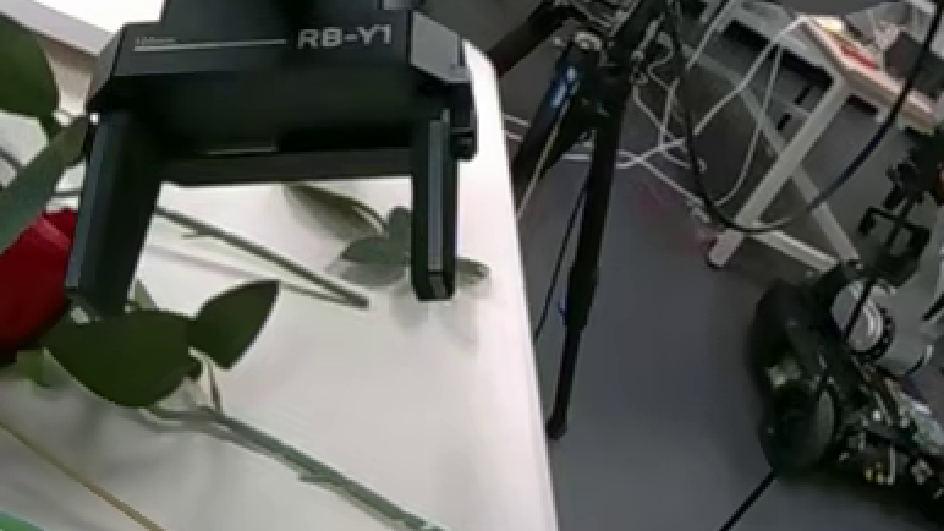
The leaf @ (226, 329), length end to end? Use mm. 42 mm
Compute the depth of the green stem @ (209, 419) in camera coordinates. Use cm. 44.5 cm
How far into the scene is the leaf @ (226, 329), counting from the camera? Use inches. 17.1 in
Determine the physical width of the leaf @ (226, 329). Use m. 0.027 m
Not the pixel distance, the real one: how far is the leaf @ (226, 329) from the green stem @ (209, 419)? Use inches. 1.9 in
